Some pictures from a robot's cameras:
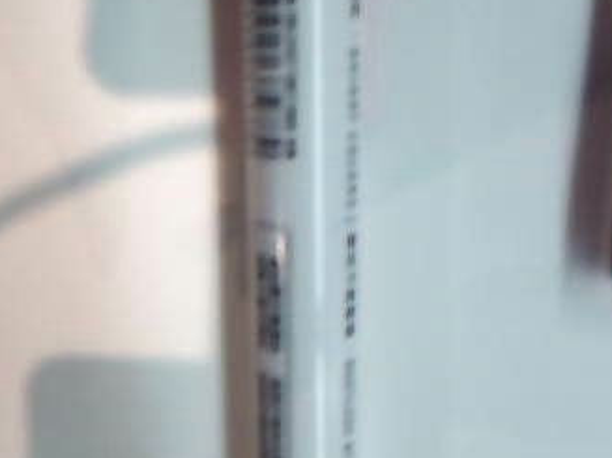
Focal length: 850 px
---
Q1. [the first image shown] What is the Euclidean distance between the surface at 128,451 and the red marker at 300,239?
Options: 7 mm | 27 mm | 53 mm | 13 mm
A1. 53 mm

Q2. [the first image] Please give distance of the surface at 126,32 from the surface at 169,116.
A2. 13 mm

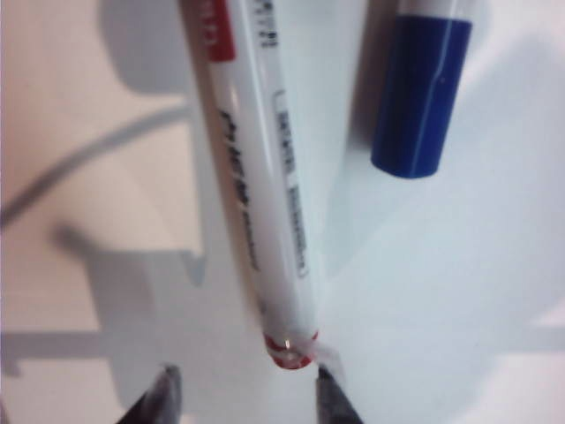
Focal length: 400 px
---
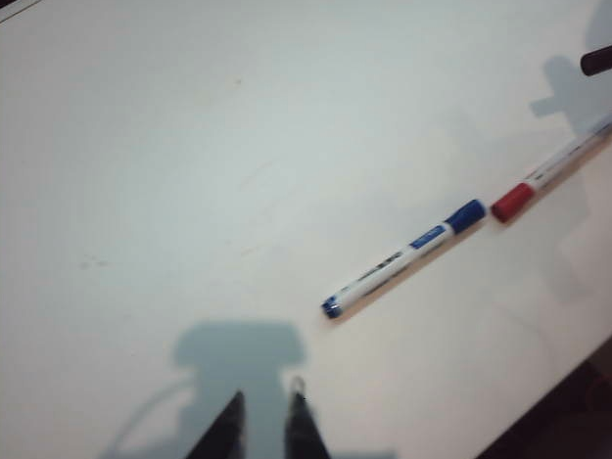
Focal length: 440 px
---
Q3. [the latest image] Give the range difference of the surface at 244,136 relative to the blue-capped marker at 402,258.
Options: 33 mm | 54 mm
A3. 54 mm

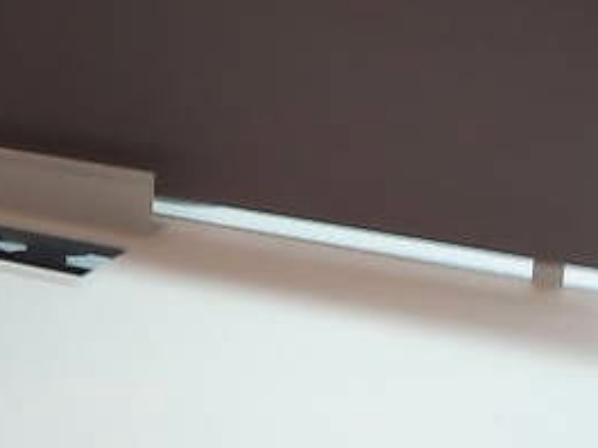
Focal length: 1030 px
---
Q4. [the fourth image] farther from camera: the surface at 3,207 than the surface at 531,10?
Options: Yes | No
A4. Yes

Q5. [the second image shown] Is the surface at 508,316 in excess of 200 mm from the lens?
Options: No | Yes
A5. No

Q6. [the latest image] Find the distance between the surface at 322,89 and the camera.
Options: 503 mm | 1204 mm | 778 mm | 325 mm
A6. 778 mm

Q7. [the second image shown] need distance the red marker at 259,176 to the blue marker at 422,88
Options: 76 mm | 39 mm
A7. 39 mm

